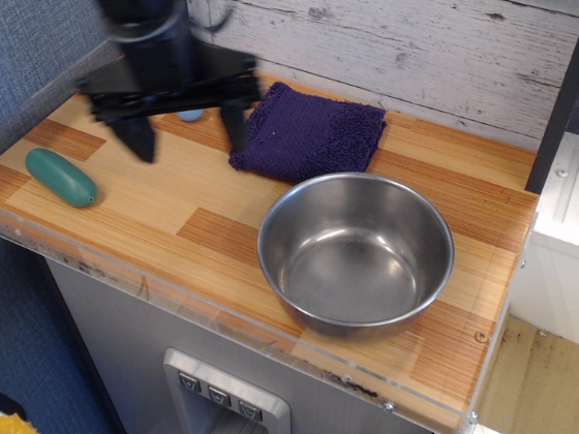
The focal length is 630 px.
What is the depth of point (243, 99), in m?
0.359
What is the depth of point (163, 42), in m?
0.316
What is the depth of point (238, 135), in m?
0.378
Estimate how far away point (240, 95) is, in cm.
35.2
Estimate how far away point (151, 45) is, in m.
0.318
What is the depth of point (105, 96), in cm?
35.8
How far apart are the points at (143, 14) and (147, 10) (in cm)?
0.4
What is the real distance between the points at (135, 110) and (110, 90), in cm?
2.3
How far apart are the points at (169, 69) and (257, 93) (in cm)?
5.4
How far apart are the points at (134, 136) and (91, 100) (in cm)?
3.2
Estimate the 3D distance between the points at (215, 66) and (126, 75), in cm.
5.0
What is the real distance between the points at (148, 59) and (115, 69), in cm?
3.8
